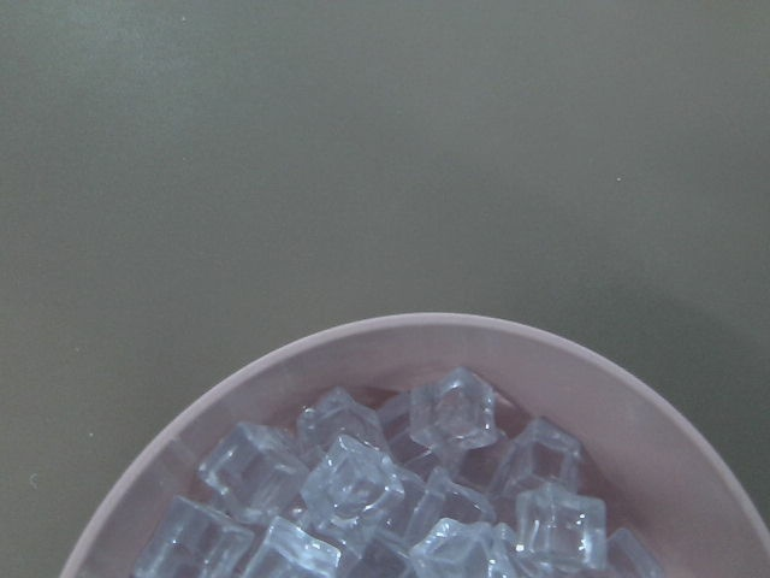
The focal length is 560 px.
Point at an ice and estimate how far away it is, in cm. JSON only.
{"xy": [255, 472], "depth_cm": 17.5}
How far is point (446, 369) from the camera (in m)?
0.190
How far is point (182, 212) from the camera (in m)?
0.258
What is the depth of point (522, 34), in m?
0.312
